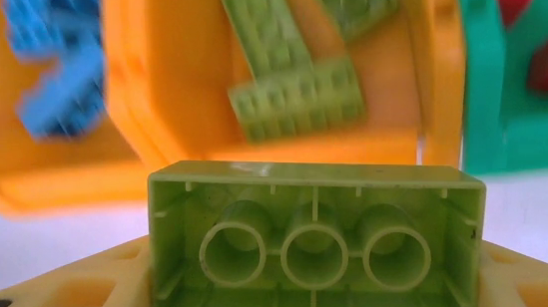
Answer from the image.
If you crop this photo from the top edge downward, is the lime green lego at (328, 252) the last of the two to be cut away, compared with the blue lego at (65, 106)? Yes
Would a depth camera at this viewpoint give the lime green lego at (328, 252) a greater depth reading than the blue lego at (65, 106)? No
In a y-up frame laid over the photo, is the y component of the offset vector from the lime green lego at (328, 252) toward the blue lego at (65, 106) negative or positive? Positive
A laser rangefinder at the camera fires one pulse that strikes both the lime green lego at (328, 252) and the blue lego at (65, 106). Does the reflection off the lime green lego at (328, 252) come back later? No
Which way would a fan aimed from the blue lego at (65, 106) at the lime green lego at (328, 252) push the air, left or right as seen by the camera? Right
Suppose a hand passes sideways just in front of the lens, blocking the blue lego at (65, 106) earlier than the lime green lego at (328, 252). From which side, left or right, did it enter? Left
